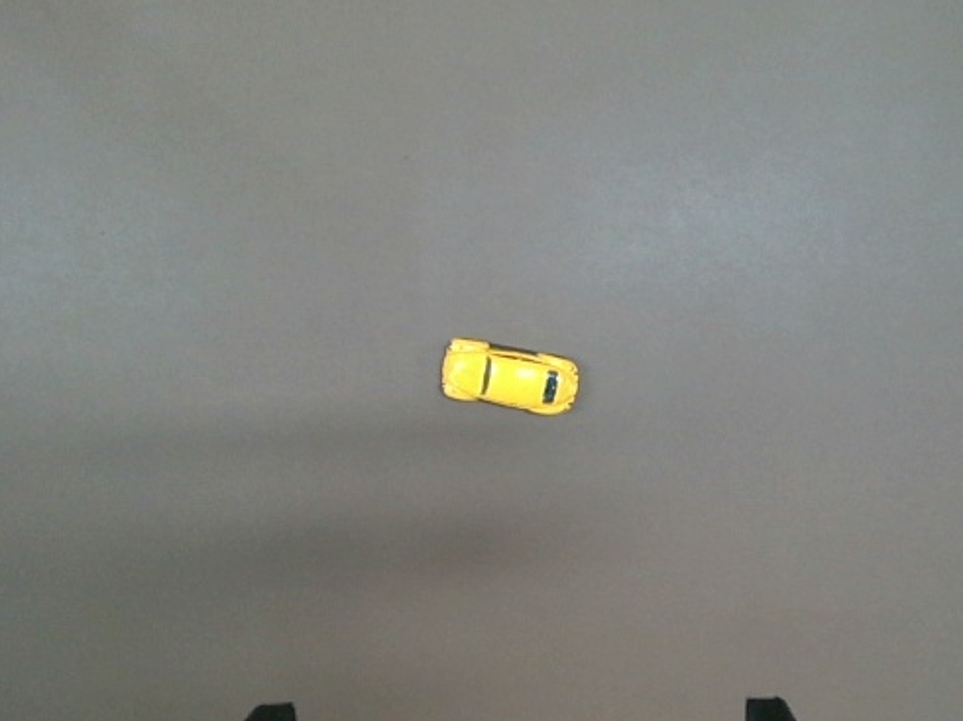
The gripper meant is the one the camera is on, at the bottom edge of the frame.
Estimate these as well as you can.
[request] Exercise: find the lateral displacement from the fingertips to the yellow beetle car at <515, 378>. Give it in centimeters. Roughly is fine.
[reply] Laterally, the yellow beetle car at <515, 378> lies away from the gripper tips by 3 centimeters left.
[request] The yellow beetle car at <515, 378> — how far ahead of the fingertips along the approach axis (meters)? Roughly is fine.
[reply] Measured along the approach axis, the fingertips are short of the yellow beetle car at <515, 378> by 0.42 meters.
